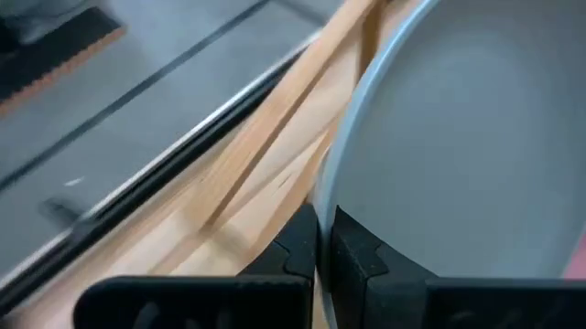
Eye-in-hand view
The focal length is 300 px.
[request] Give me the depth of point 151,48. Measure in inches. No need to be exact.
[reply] 72 inches
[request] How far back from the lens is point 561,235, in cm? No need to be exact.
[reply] 17 centimeters
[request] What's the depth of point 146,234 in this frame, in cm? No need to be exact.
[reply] 35 centimeters
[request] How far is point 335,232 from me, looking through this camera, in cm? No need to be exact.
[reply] 8 centimeters
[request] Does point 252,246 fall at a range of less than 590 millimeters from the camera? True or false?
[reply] True
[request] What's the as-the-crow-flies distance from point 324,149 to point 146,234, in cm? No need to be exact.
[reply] 23 centimeters
